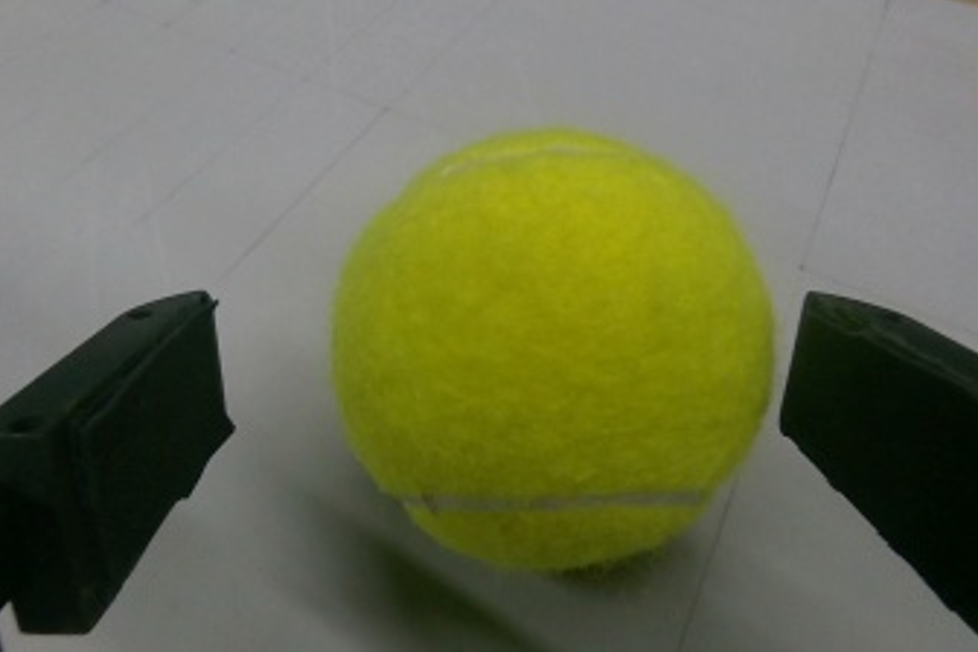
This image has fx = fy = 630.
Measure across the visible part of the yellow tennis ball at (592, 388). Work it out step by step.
Physical size ≈ 5.8 cm
Opposite edges: (399, 195), (706, 502)
Apparent size = sqrt((706 - 399)^2 + (502 - 195)^2) = 434 px
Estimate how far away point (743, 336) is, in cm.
7.7
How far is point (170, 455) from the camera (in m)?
0.08
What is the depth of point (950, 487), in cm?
6.9
